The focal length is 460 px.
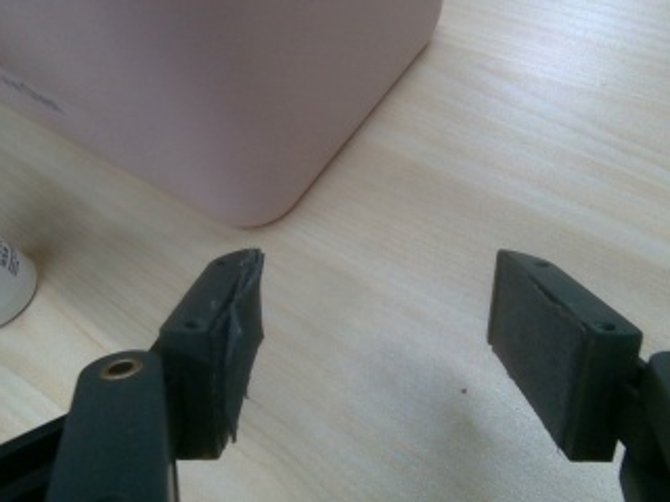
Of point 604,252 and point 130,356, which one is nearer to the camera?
point 130,356

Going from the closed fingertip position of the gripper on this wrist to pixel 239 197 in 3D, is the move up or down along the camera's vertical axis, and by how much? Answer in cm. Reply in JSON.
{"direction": "up", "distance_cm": 2.6}

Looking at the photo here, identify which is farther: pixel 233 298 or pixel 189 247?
pixel 189 247

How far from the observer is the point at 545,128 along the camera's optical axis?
0.181 m

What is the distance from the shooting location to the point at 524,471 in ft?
0.396

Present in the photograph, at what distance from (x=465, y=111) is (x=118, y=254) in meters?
0.148

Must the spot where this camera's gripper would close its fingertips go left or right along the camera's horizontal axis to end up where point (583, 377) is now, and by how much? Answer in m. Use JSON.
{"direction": "right", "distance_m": 0.030}

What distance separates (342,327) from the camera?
0.476 ft

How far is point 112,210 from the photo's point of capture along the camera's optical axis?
0.576 feet

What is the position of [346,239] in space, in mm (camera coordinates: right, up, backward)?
(4, 4, -161)

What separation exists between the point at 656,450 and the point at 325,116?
12.9 cm

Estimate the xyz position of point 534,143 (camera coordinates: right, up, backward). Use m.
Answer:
(0.078, 0.042, -0.177)

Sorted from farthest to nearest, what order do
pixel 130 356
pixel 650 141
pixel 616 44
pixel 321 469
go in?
pixel 616 44 → pixel 650 141 → pixel 321 469 → pixel 130 356

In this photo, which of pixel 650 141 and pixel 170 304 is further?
pixel 650 141

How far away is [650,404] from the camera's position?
0.063 m

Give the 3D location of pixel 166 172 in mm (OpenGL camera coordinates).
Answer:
(-58, 27, -156)

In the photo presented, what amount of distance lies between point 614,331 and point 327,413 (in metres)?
0.085

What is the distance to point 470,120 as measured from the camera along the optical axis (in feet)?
0.610

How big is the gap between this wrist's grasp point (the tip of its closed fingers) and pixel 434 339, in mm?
41

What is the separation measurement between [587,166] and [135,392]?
172 mm

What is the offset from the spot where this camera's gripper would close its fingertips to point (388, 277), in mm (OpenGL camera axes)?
(9, 0, -40)

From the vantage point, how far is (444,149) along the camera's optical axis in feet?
0.587

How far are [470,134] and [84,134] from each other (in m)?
0.150

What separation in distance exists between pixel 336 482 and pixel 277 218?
9.0 cm

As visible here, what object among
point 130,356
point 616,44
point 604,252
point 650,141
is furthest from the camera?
point 616,44

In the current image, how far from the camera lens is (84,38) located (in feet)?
0.361

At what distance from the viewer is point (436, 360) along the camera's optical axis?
0.137m
